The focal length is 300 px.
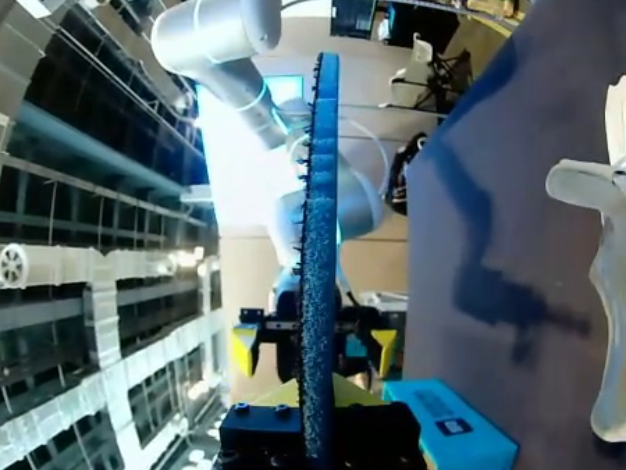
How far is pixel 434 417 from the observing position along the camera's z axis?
0.409m

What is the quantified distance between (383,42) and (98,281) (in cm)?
510.1

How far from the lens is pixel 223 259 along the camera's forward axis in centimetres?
238.2

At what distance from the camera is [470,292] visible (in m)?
0.515

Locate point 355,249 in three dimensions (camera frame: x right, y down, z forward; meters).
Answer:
(0.340, 0.116, 2.346)

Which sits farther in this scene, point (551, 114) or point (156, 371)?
point (156, 371)

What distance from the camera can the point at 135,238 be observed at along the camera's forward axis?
525.8cm

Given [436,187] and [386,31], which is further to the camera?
[386,31]

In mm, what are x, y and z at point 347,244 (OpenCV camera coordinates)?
(272, 71, 2349)

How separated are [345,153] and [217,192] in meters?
1.001

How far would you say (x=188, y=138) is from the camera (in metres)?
6.447

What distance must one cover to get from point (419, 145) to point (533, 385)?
5.003 ft

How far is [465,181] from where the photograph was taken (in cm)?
56.1

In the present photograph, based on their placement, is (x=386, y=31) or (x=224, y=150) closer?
(x=224, y=150)

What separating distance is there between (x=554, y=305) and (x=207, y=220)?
303.30 inches

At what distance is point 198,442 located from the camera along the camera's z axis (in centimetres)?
545.7

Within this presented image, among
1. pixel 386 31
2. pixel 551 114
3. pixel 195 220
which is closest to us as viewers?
pixel 551 114

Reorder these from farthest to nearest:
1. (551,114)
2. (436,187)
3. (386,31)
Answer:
(386,31) → (436,187) → (551,114)

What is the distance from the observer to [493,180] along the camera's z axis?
0.446 meters

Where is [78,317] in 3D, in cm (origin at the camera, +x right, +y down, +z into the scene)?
(-398.2, 126.9, 365.8)

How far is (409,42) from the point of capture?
2.061m

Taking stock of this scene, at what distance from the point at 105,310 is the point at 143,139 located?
3423mm

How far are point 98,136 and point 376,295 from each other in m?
5.060
